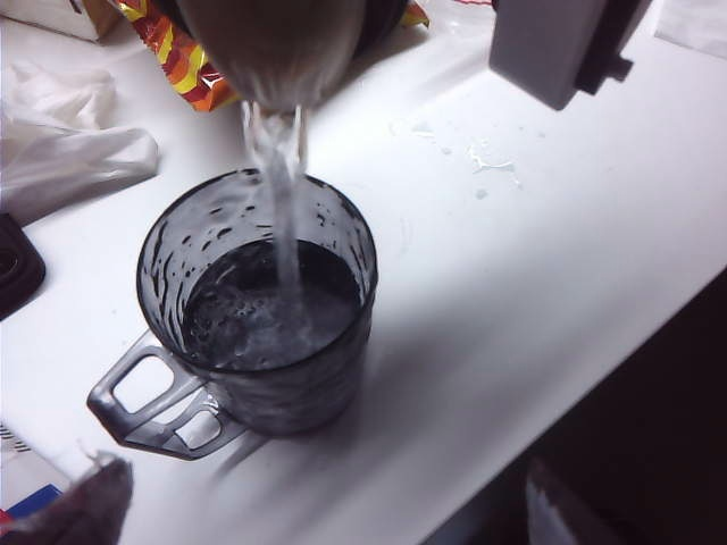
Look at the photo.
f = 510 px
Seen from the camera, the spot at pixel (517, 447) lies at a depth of 236 mm.
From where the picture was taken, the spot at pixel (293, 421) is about 210 mm away.
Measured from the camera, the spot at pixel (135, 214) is 286 mm away.
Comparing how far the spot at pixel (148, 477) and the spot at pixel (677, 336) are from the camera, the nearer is the spot at pixel (148, 477).
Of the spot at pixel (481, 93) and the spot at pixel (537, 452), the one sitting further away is the spot at pixel (481, 93).
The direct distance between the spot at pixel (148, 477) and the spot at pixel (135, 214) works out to 140 mm.
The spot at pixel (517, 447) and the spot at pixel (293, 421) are 103 mm apart.
